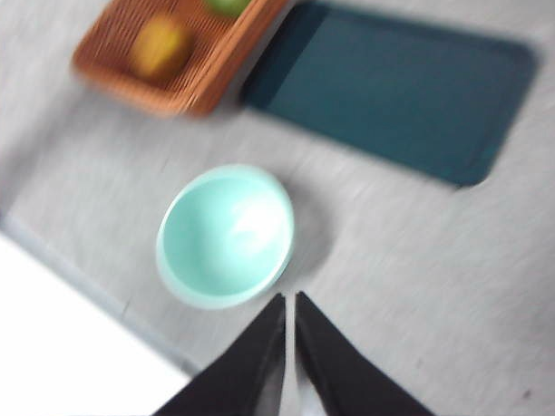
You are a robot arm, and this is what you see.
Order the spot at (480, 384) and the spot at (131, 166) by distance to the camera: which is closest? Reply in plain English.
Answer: Weighing the spot at (480, 384) against the spot at (131, 166) for camera distance, the nearer is the spot at (480, 384).
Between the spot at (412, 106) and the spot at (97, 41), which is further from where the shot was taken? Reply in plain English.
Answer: When the spot at (97, 41) and the spot at (412, 106) are compared by camera distance, the farther is the spot at (97, 41).
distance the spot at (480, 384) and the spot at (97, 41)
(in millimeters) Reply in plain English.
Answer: The segment joining the spot at (480, 384) and the spot at (97, 41) has a length of 525 mm.
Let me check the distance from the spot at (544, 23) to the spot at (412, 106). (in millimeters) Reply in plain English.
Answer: Measured in 3D, the distance from the spot at (544, 23) to the spot at (412, 106) is 149 mm.
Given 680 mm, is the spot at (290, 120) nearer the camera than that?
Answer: yes
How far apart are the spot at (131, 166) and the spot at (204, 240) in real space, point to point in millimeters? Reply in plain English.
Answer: The real-world distance between the spot at (131, 166) and the spot at (204, 240) is approximately 146 mm.
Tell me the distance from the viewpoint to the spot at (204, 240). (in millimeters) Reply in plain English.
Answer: The estimated depth of the spot at (204, 240) from the camera is 401 mm.
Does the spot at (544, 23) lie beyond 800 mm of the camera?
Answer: no
